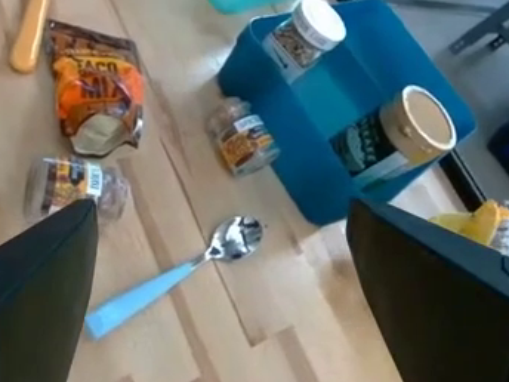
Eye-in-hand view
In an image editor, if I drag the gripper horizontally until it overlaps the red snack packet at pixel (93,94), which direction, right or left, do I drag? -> left
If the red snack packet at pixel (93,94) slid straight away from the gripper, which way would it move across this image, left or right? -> left
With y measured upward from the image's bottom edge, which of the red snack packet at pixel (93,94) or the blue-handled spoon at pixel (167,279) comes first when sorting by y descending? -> the red snack packet
